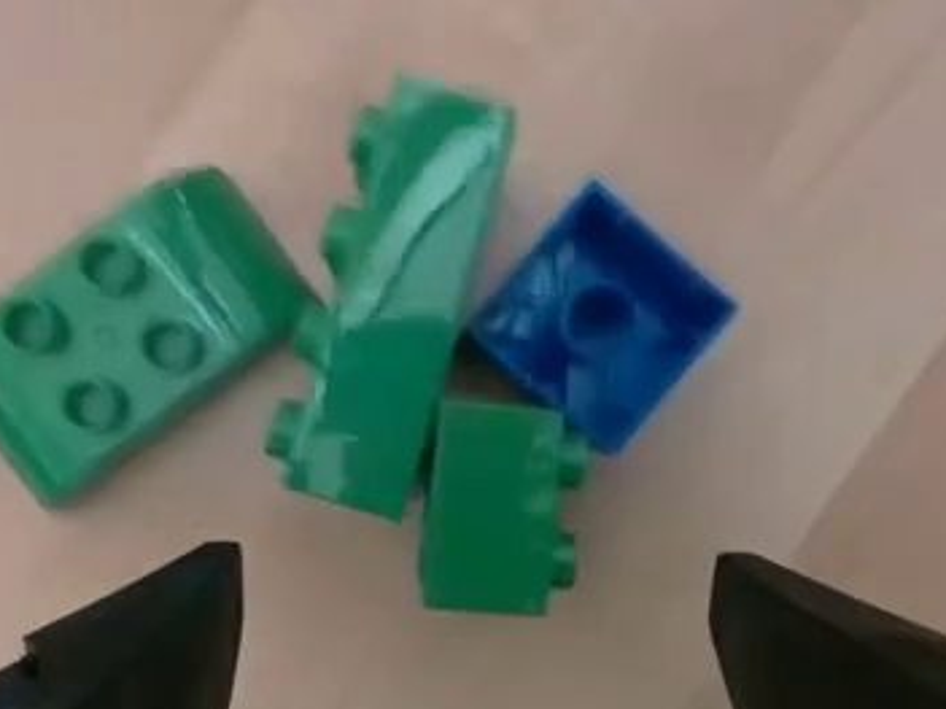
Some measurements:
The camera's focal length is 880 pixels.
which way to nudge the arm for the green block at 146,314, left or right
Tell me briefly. Left.
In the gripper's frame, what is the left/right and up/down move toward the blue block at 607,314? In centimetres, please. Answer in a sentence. Move 2 cm right and 3 cm up.
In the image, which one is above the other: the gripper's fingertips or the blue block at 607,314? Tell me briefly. In the image, the blue block at 607,314 is above the gripper's fingertips.
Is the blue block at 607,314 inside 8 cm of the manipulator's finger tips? Yep.
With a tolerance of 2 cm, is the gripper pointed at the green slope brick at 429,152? Nope.
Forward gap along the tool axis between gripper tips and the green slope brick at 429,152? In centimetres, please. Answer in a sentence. I'd say 3 cm.
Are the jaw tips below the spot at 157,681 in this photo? Nope.
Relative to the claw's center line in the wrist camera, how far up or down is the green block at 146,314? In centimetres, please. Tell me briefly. About 3 cm up.
